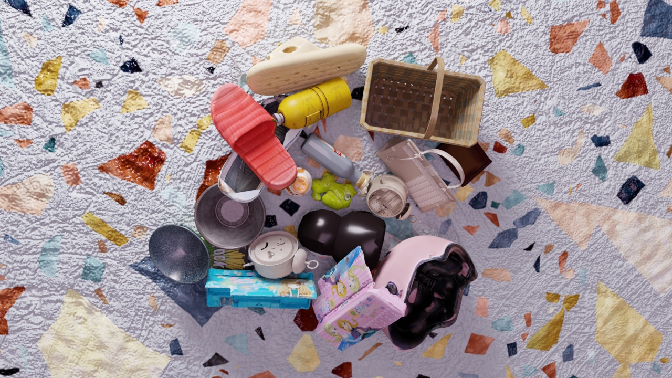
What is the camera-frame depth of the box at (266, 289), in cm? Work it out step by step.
Opposite edges: (205, 287), (316, 290)
Physical span parallel to the image plane ≈ 23.7 cm
Apparent span = sqrt((316 - 205)^2 + (290 - 287)^2) = 111 px
Focal length ≈ 480 px
Depth = focal length * physical span / apparent span = 480 * 23.7 / 111 = 102.5 cm
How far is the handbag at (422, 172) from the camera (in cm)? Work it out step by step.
Opposite edges: (395, 137), (448, 203)
Physical span parallel to the image plane ≈ 17.7 cm
Apparent span = sqrt((448 - 395)^2 + (203 - 137)^2) = 85 px
Depth = focal length * physical span / apparent span = 480 * 17.7 / 85 = 100.0 cm
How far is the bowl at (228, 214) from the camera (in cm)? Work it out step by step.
Opposite edges: (194, 215), (266, 215)
Physical span parallel to the image plane ≈ 15.2 cm
Apparent span = 266 - 194 = 72 px
Depth = focal length * physical span / apparent span = 480 * 15.2 / 72 = 101.3 cm
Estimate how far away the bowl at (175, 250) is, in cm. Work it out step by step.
Opposite edges: (149, 254), (209, 254)
Physical span parallel to the image plane ≈ 12.2 cm
Apparent span = 209 - 149 = 60 px
Depth = focal length * physical span / apparent span = 480 * 12.2 / 60 = 97.6 cm
